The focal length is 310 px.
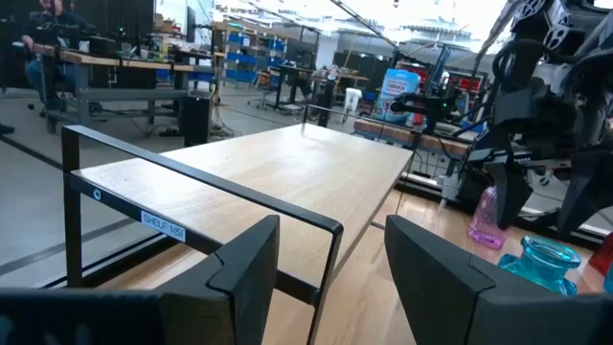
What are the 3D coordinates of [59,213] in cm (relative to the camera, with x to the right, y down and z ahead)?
(-158.0, 24.0, 195.1)

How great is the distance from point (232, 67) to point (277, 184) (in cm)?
524.9

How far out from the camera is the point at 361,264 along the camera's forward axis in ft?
1.408

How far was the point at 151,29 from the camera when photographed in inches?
144.07

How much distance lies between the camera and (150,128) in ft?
11.767

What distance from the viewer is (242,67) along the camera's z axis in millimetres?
5080

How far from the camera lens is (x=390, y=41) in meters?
4.485

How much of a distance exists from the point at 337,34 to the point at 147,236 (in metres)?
4.921

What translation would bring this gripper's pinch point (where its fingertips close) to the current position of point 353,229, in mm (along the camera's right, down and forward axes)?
(20, 17, 100)

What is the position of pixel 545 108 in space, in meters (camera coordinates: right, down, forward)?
(0.227, -0.064, 0.294)

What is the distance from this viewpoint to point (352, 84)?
16.032ft

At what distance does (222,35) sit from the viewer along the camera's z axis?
424.8cm

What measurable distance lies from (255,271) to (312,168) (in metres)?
0.248

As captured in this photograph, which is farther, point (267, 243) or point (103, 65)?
point (103, 65)

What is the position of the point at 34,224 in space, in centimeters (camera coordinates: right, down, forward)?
(-161.2, 28.9, 180.3)

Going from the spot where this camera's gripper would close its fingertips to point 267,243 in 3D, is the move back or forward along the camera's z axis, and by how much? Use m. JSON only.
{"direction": "back", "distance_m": 0.026}

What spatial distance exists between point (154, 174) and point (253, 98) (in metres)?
5.306

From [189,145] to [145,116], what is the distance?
646 mm

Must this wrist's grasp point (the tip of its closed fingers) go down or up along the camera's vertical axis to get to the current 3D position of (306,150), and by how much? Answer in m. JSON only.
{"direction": "up", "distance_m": 0.049}

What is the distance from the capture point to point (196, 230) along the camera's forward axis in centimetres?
17.4

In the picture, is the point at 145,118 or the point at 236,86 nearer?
the point at 145,118

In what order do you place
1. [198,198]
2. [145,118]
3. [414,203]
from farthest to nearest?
[145,118], [414,203], [198,198]

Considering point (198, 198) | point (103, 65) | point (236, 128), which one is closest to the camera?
point (198, 198)

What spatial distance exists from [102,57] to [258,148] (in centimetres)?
320.4

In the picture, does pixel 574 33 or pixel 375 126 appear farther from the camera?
pixel 375 126

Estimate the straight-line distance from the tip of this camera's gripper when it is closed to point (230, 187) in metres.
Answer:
0.071

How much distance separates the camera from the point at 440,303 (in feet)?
0.236
